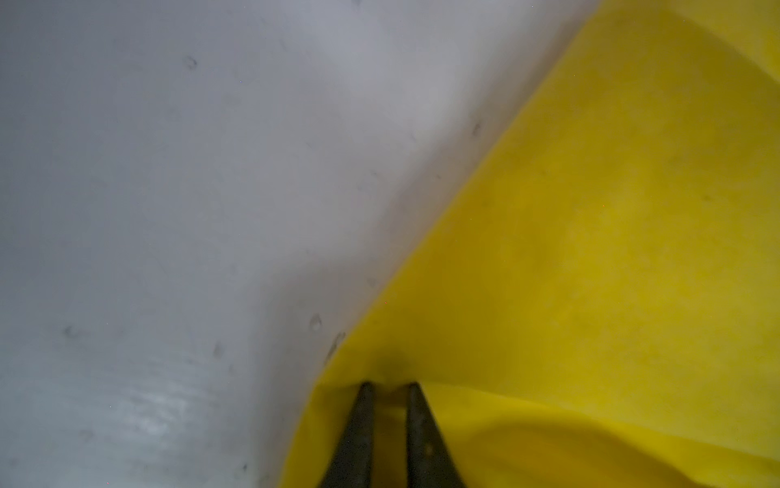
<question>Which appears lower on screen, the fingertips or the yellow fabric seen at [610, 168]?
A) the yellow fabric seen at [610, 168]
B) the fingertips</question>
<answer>B)</answer>
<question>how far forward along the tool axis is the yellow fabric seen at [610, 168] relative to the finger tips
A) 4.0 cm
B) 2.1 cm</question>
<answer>A)</answer>
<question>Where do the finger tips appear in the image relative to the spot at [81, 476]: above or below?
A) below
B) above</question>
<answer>B)</answer>
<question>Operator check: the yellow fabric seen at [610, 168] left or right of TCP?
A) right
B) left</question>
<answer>A)</answer>
